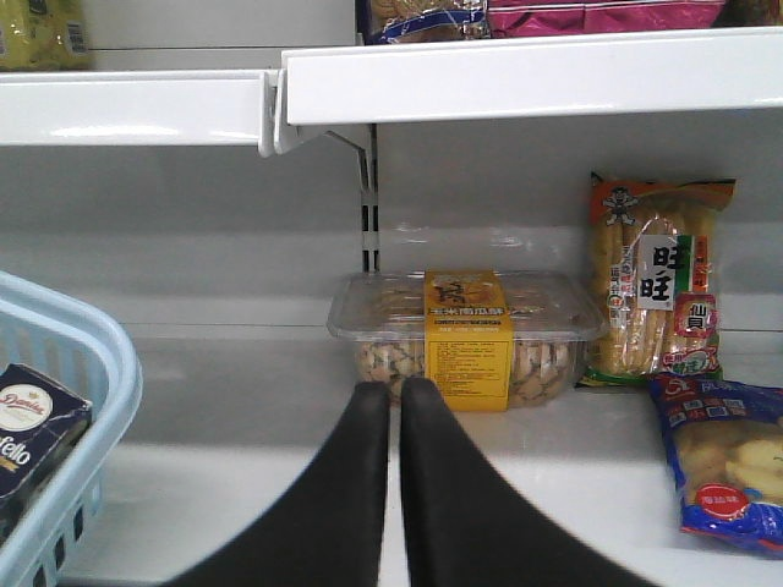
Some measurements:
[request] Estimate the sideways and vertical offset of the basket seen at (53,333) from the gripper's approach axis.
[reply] Left: 17.8 centimetres; down: 7.3 centimetres.
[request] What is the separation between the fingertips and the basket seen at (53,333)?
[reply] 27.0 centimetres.
